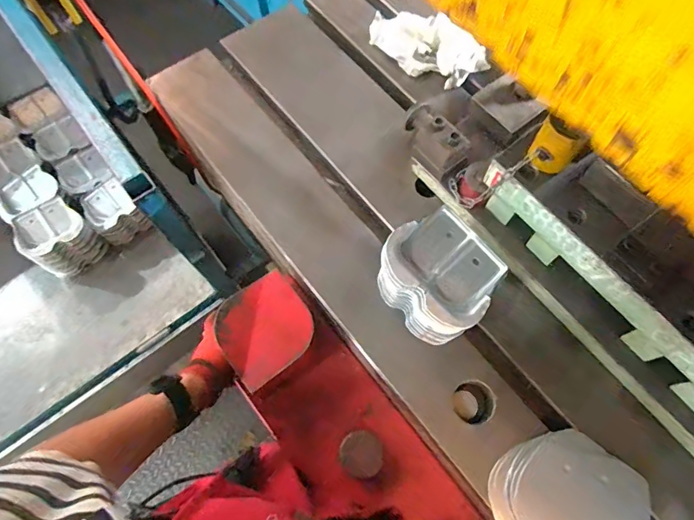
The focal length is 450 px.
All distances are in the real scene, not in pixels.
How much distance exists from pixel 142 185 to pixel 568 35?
0.654m

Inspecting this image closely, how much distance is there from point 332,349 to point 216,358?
0.159 m

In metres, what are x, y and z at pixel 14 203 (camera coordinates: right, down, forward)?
(-0.673, -0.114, 0.960)

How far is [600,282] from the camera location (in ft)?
1.624

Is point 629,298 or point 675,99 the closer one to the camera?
point 675,99

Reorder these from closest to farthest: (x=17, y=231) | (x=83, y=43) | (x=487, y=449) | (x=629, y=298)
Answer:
1. (x=629, y=298)
2. (x=487, y=449)
3. (x=83, y=43)
4. (x=17, y=231)

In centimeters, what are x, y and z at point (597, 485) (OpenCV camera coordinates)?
(28.0, 25.2, 48.2)

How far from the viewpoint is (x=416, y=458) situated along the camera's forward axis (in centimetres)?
59.3

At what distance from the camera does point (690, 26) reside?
10.6cm

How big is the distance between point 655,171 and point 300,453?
57.7 cm

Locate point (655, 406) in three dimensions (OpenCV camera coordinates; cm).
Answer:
(37.1, 17.7, 51.4)

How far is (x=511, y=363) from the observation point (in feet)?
1.876

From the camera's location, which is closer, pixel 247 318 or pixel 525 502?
pixel 525 502

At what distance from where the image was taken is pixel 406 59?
2.346 ft

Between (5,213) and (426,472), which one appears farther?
(5,213)

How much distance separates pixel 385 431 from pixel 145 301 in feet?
2.110

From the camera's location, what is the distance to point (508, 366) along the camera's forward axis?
57.3 centimetres

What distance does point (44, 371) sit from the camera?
0.957 metres

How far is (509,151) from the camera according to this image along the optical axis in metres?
0.529

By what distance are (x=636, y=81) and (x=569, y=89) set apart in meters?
0.023

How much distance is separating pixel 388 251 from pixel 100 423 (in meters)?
0.337

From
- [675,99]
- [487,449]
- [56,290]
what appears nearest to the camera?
[675,99]

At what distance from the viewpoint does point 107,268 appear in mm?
1044
